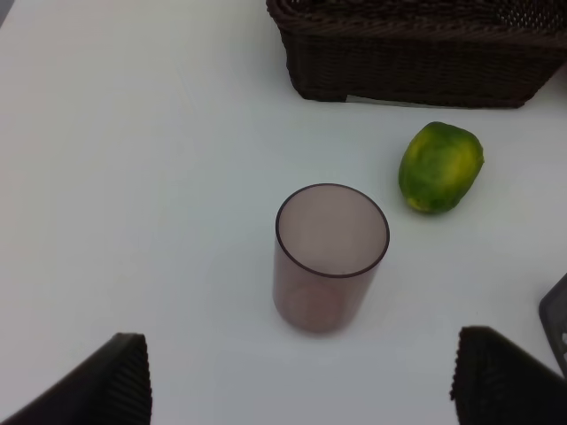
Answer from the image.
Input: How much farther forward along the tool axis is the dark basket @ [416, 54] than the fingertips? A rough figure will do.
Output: 39 centimeters
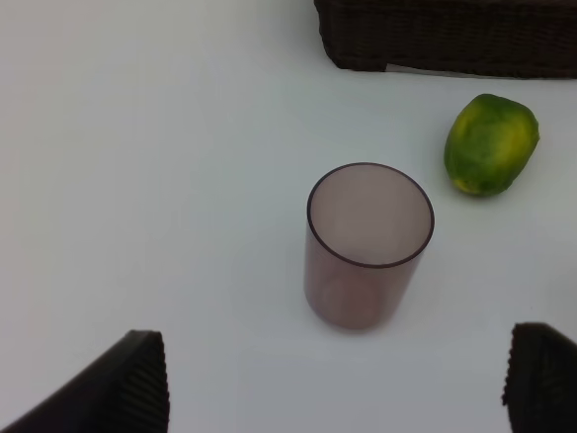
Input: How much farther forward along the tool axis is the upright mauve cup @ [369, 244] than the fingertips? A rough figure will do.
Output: 24 centimeters
